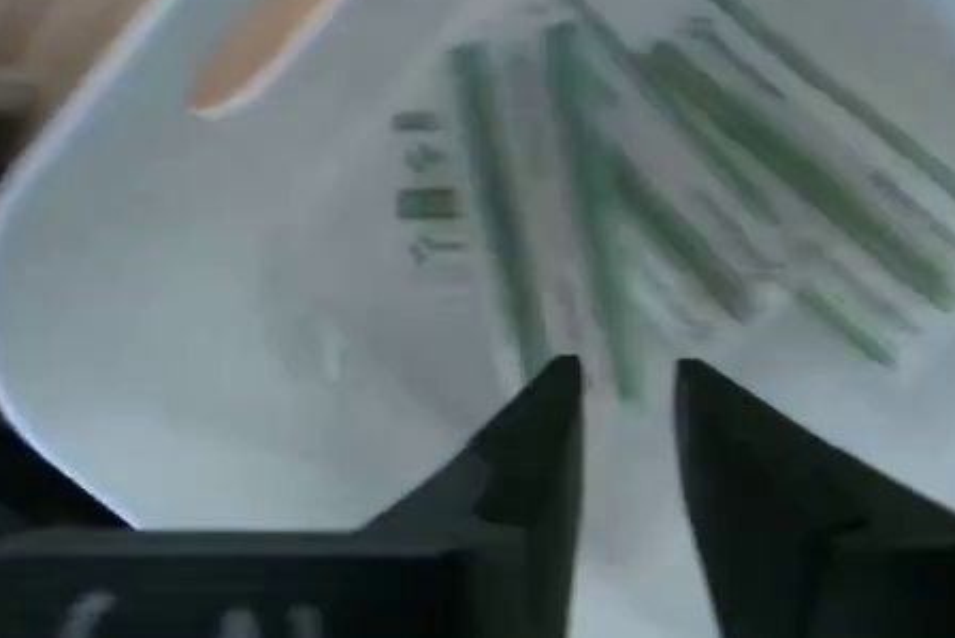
Prompt: What is the projected distance from the fingertips to the narrow pale greenish strip packet at column 777, row 43 along the approach direction?
1) 7.1 cm
2) 3.5 cm
3) 1.8 cm
4) 14.4 cm
Response: 1) 7.1 cm

Prompt: Are my fingertips within 20 cm of the white bin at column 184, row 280?
1) No
2) Yes
Response: 2) Yes

Prompt: Left or right: where is the narrow pale greenish strip packet at column 777, row 43 relative to the jaws?
1) left
2) right
Response: 2) right

Prompt: From the gripper's perspective, how far above or below its aim is the narrow pale greenish strip packet at column 777, row 43?
1) up by 5.1 cm
2) down by 5.1 cm
Response: 1) up by 5.1 cm

